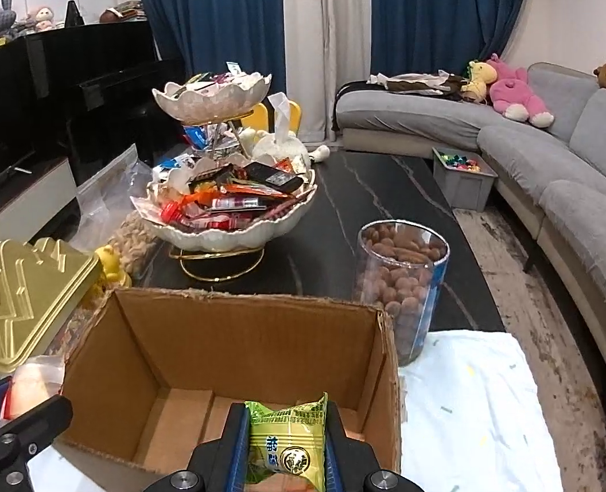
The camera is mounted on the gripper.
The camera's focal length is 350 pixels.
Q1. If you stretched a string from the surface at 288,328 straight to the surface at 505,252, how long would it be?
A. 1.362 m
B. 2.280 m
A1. A

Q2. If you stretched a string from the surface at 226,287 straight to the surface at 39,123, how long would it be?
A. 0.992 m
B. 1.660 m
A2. B

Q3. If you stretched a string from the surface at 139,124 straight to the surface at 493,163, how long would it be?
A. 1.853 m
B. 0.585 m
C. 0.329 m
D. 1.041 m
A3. A

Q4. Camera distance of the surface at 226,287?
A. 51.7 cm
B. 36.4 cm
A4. A

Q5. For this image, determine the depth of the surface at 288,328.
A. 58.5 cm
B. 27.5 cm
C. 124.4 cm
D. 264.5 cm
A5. B

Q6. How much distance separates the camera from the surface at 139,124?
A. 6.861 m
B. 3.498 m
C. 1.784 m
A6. C

